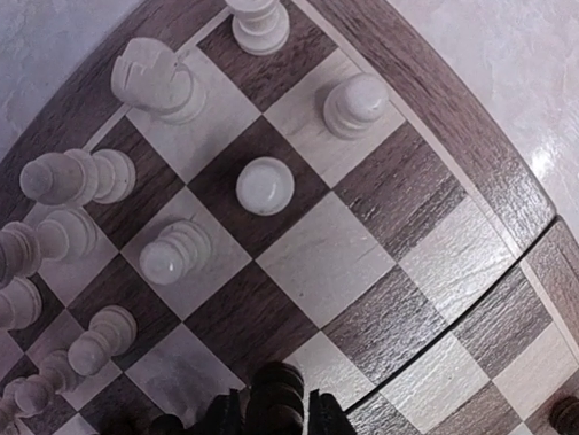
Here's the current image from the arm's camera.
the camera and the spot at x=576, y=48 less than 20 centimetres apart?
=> Yes
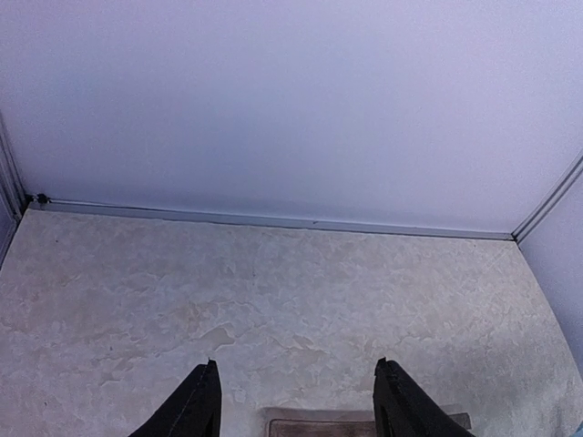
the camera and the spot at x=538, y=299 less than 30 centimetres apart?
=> No
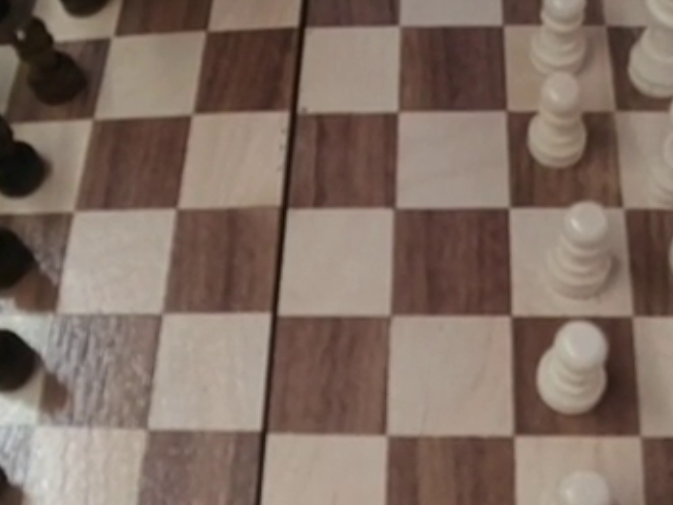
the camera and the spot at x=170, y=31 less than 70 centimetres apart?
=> Yes
